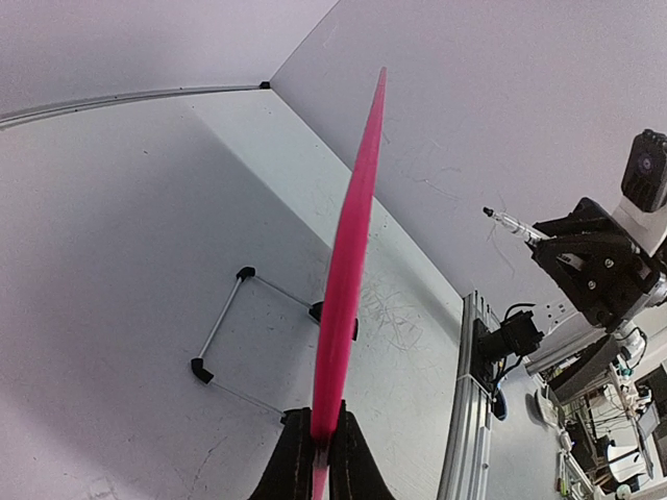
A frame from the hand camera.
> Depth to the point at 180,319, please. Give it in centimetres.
32.2 centimetres
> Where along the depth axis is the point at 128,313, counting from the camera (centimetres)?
28.7 centimetres
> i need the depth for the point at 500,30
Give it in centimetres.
59.3 centimetres
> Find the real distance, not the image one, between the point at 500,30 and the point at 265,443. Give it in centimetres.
82.4 centimetres
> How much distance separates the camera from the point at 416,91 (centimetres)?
71.6 centimetres
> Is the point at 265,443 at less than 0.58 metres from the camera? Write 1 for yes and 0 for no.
1
